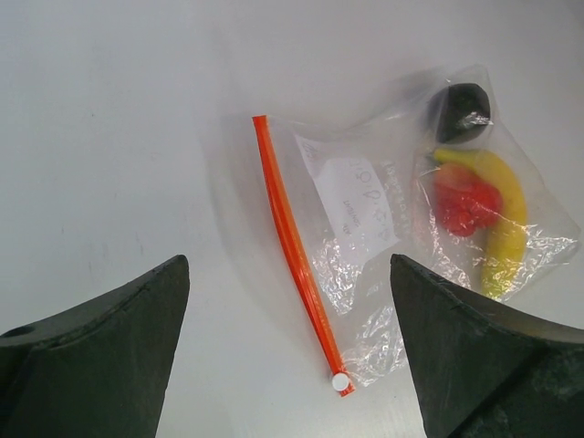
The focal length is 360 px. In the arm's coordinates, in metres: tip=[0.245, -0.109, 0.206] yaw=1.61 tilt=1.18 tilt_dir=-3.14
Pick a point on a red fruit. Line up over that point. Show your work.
Red fruit: at (469, 204)
Going straight down, the gripper lands at: (277, 300)
Gap right in the picture ≈ 0.179 m
Gap up in the picture ≈ 0.084 m
Picture right, in the arm's axes = (cos(yaw), sin(yaw)) = (cos(1.61), sin(1.61)) = (-0.039, 0.999)
Picture up, in the arm's axes = (-sin(yaw), cos(yaw)) = (-0.999, -0.039)
Move = gap right * picture right + gap up * picture up = 0.179 * (-0.039, 0.999) + 0.084 * (-0.999, -0.039) = (-0.091, 0.176) m
Target = tip + move = (0.245, -0.109) + (-0.091, 0.176) = (0.154, 0.067) m
Length of the move = sqrt((-0.091)^2 + 0.176^2) = 0.198 m
Lined up before the move (within 0.02 m)? 0.198 >= 0.02, so no
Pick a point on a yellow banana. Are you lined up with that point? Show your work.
Yellow banana: at (507, 236)
Going straight down, the gripper lands at: (277, 300)
Gap right in the picture ≈ 0.221 m
Gap up in the picture ≈ 0.056 m
Picture right, in the arm's axes = (cos(yaw), sin(yaw)) = (cos(1.61), sin(1.61)) = (-0.039, 0.999)
Picture up, in the arm's axes = (-sin(yaw), cos(yaw)) = (-0.999, -0.039)
Move = gap right * picture right + gap up * picture up = 0.221 * (-0.039, 0.999) + 0.056 * (-0.999, -0.039) = (-0.065, 0.219) m
Target = tip + move = (0.245, -0.109) + (-0.065, 0.219) = (0.180, 0.110) m
Length of the move = sqrt((-0.065)^2 + 0.219^2) = 0.228 m
Lined up (within 0.02 m)? 0.228 >= 0.02, so no
